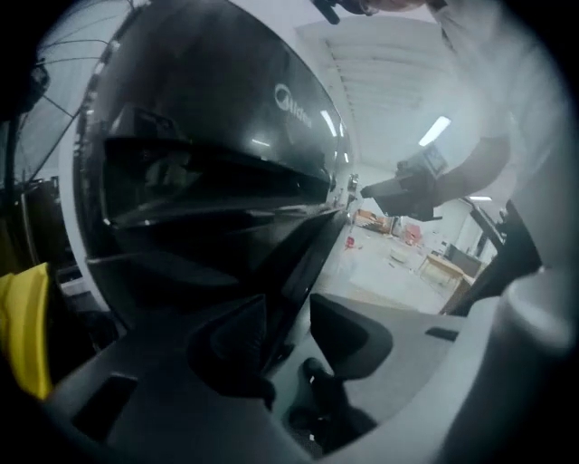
How do point x=383, y=163 and point x=382, y=246 compare, which is closer to the camera?
Point x=382, y=246.
How do point x=378, y=170 and point x=401, y=143 compare, which is closer to the camera?
Point x=401, y=143.
Estimate depth: point x=386, y=134. Use meters.
Around 2.64m.
How far off is point x=363, y=256 from whoever took this picture? Use meters.
2.66m.
Could you tell me how far apart point x=386, y=134 and point x=382, y=246 really are? Use meters.
Approximately 3.07m.
Find the real distance, not the image one, between point x=363, y=256 and point x=380, y=131. Use meters.
roughly 3.16m
I want to know how far point x=380, y=131 is from the camera. Use meters.
Somewhere near 2.66m.
